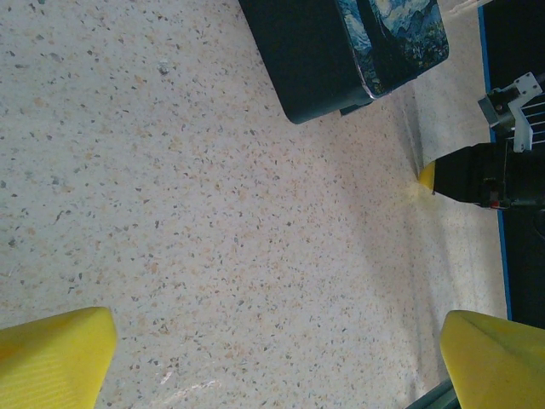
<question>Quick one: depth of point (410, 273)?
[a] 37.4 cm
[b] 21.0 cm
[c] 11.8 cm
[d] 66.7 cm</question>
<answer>[a]</answer>
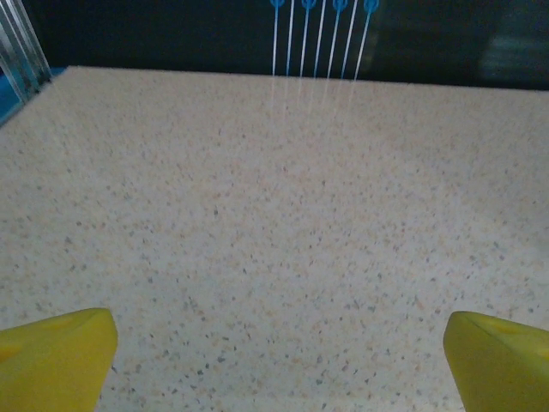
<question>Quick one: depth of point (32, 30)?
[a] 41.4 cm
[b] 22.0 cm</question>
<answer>[a]</answer>
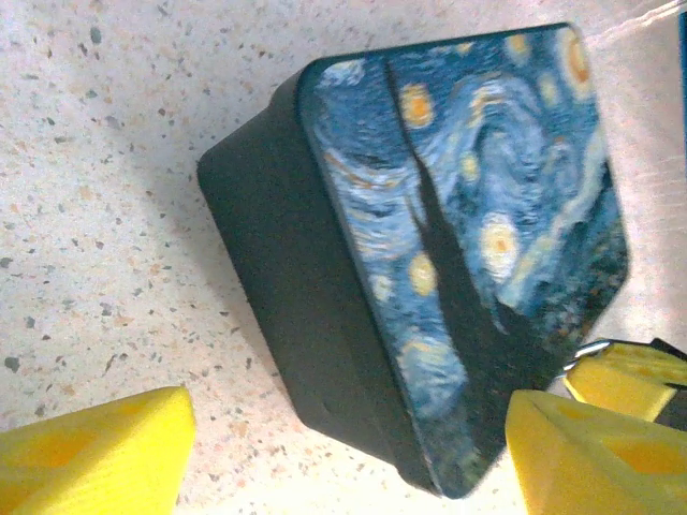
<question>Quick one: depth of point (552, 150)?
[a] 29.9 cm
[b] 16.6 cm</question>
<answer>[b]</answer>
